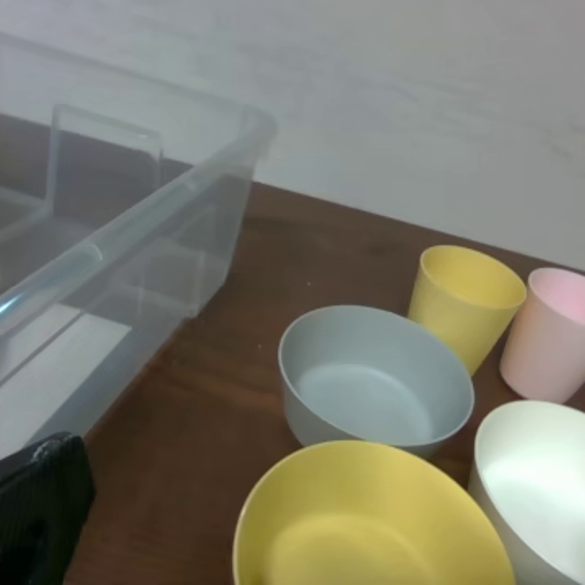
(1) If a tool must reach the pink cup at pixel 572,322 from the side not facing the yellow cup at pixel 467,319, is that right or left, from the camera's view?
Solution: right
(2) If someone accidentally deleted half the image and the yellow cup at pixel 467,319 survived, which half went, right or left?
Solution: left
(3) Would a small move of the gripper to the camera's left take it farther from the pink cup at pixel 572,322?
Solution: yes
